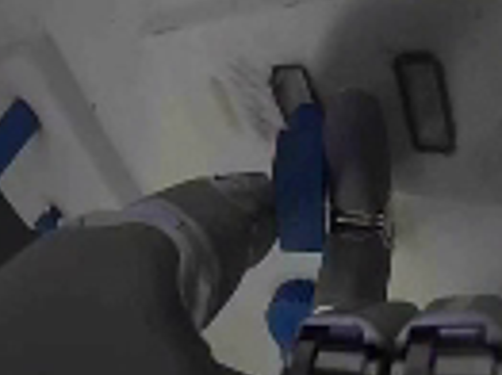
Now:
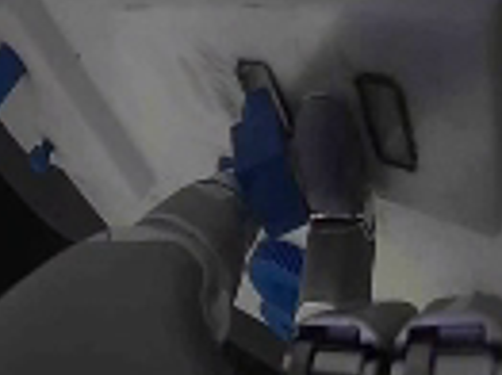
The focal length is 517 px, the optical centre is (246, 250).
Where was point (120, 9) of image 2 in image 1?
[150, 35]
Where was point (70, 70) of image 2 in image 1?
[86, 123]
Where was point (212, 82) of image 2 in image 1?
[244, 100]
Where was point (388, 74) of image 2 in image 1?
[429, 51]
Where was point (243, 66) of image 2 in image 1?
[278, 74]
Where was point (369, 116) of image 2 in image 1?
[408, 101]
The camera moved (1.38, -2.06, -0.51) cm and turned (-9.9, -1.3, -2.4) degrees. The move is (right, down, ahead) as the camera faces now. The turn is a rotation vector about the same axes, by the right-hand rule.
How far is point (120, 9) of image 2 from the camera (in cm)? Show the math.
Match in image 1: (150, 35)
Lens distortion: too large to triangulate
Depth by eye: about 14.0 cm
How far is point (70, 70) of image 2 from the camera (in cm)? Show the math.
Match in image 1: (86, 123)
Lens distortion: too large to triangulate
Depth by eye: about 20.1 cm
